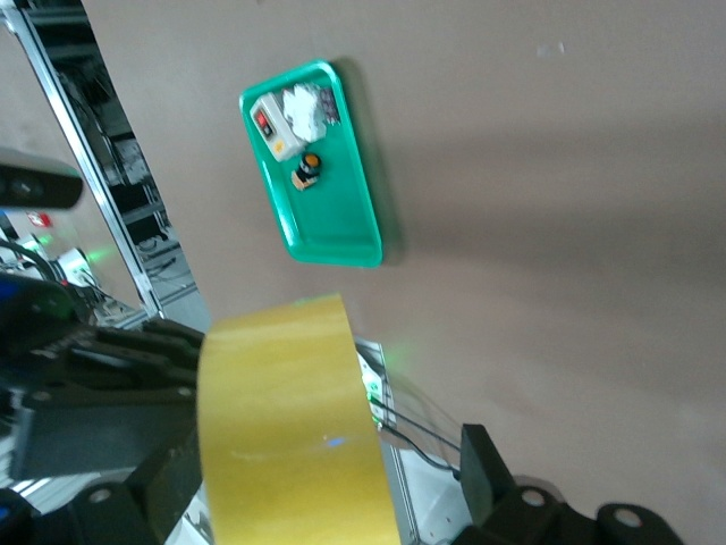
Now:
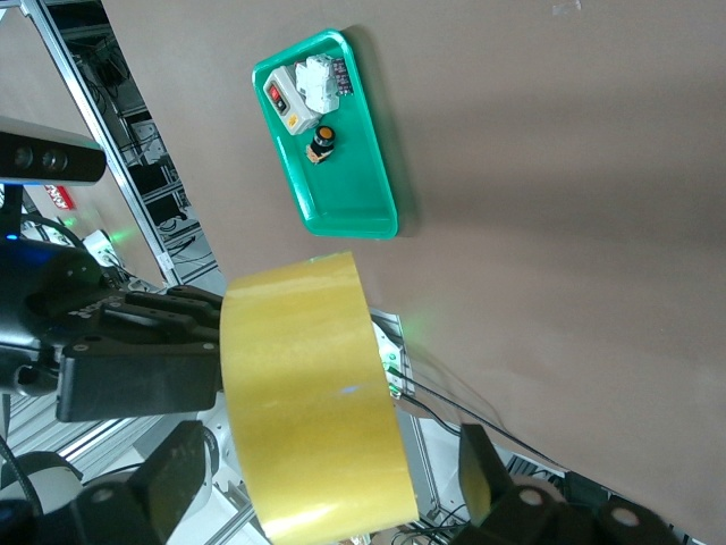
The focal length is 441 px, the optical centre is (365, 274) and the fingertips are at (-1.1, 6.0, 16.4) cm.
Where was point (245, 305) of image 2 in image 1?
[227, 353]
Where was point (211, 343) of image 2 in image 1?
[187, 388]
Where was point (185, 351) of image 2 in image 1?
[158, 398]
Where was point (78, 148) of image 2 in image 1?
[54, 176]
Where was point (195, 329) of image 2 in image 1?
[171, 371]
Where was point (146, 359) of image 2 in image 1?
[115, 408]
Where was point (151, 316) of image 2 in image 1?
[123, 356]
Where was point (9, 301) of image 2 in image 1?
out of view
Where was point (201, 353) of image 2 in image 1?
[176, 401]
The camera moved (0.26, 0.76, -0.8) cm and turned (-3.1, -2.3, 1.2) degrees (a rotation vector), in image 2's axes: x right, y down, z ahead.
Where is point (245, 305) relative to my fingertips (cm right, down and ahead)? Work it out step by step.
In image 1: (227, 353)
Lens distortion: small
With the camera's turn undone = (227, 353) rotated by (3.1, 2.3, -1.2) degrees = (249, 330)
Shift in y = 330 - 305 = 25 px
Pixels from centre = 330 - 274 = 56 px
Depth = (focal length * move down - pixels from centre * move ahead) / shift = (441 * 0.76 - 56 * (-0.8)) / 25 = (335.16 - (-44.8)) / 25 = 379.96 / 25 = 15.2 cm
Right of the camera = (x - centre x) * depth / focal length = (245 - 365) * 15.2 / 441 = -4.1 cm
Down from the camera = (y - centre y) * depth / focal length = (305 - 274) * 15.2 / 441 = 1.1 cm
Offset = (right, down, depth) - fingertips = (-4.1, 1.1, 15.2) - (-1.1, 6.0, 16.4) = (-3.0, -4.9, -1.2) cm
Between the fingers? no
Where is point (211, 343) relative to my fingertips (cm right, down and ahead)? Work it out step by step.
In image 1: (187, 388)
Lens distortion: small
With the camera's turn undone = (187, 388) rotated by (3.1, 2.3, -1.2) degrees = (211, 365)
Shift in y = 365 - 343 = 22 px
Pixels from centre = 365 - 274 = 91 px
Depth = (focal length * move down - pixels from centre * move ahead) / shift = (441 * 0.76 - 91 * (-0.8)) / 22 = (335.16 - (-72.8)) / 22 = 407.96 / 22 = 18.5 cm
Right of the camera = (x - centre x) * depth / focal length = (211 - 365) * 18.5 / 441 = -6.5 cm
Down from the camera = (y - centre y) * depth / focal length = (343 - 274) * 18.5 / 441 = 2.9 cm
Offset = (right, down, depth) - fingertips = (-6.5, 2.9, 18.5) - (-1.1, 6.0, 16.4) = (-5.4, -3.1, 2.1) cm
Between the fingers? no
